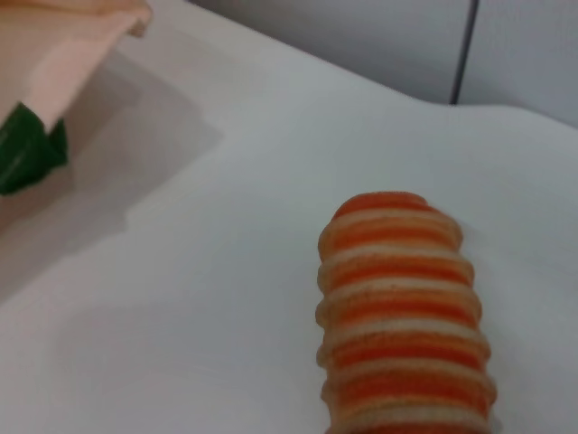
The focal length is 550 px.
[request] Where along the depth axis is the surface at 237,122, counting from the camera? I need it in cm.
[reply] 32.4
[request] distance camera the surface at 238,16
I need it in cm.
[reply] 41.2
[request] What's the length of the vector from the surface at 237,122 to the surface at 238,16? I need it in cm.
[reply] 12.9
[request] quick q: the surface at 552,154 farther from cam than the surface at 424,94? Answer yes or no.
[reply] no
